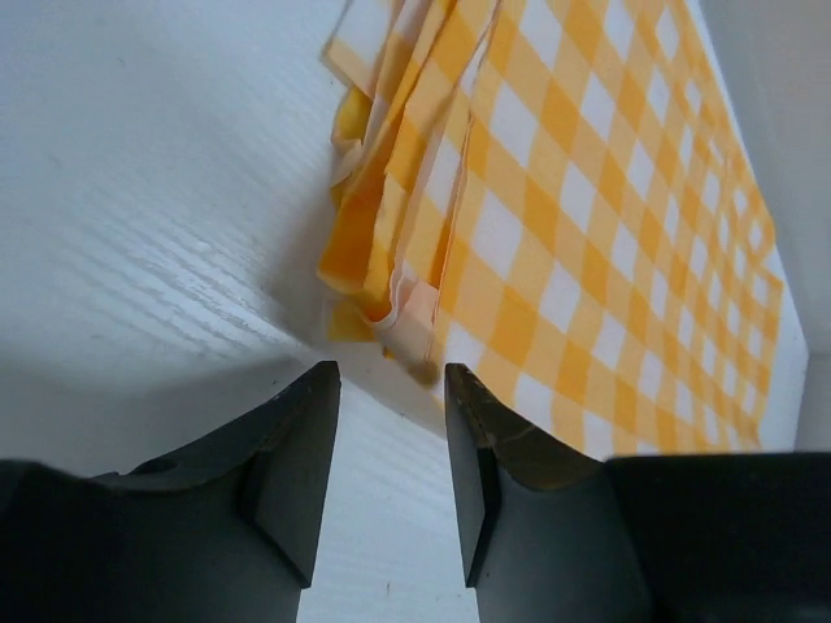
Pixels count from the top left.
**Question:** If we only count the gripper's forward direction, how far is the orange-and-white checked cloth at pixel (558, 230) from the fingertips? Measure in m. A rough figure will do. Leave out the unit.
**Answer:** 0.10

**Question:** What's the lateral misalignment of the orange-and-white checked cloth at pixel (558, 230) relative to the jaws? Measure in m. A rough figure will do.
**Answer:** right 0.07

